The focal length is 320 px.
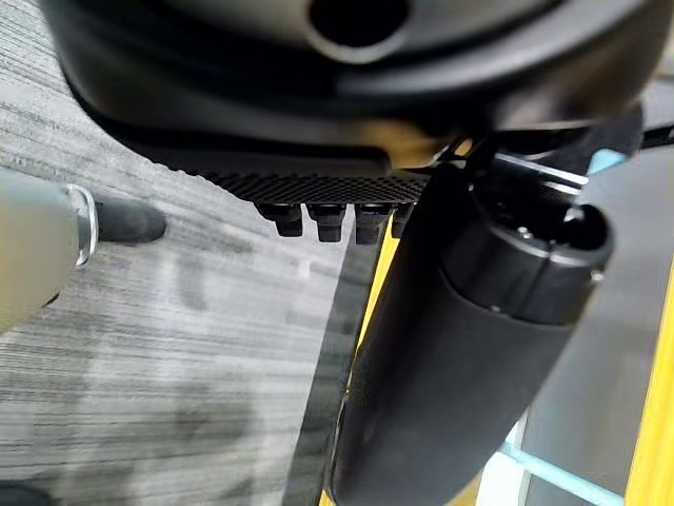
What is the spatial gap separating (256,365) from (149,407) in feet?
0.57

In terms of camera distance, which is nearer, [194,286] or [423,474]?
[423,474]

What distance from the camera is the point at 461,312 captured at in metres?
0.06

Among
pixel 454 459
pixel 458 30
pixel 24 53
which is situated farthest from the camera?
pixel 24 53

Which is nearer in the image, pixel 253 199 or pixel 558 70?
pixel 558 70

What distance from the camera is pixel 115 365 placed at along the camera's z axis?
1.577 feet

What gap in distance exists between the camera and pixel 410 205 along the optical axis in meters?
0.15

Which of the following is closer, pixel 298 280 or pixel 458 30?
pixel 458 30

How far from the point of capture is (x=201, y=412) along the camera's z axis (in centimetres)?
55.0

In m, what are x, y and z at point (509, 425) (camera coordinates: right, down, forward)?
(0.034, 0.035, 0.070)

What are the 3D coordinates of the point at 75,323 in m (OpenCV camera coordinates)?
(-0.400, 0.083, 0.453)

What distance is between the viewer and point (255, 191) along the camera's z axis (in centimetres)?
9.8

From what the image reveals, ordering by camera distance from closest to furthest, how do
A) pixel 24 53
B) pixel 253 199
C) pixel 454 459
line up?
pixel 454 459, pixel 253 199, pixel 24 53

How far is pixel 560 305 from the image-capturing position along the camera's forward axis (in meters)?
0.06

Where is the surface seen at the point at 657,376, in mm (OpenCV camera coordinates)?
(274, 100, 284)

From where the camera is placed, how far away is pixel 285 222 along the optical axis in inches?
7.06

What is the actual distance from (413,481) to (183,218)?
546mm

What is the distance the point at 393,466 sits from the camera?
7.4 cm

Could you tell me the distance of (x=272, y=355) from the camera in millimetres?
615

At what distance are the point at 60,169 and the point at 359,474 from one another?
57.8 centimetres

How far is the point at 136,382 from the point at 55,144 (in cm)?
36.2

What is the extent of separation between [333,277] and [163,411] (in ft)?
1.24

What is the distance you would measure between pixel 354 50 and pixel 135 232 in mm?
539
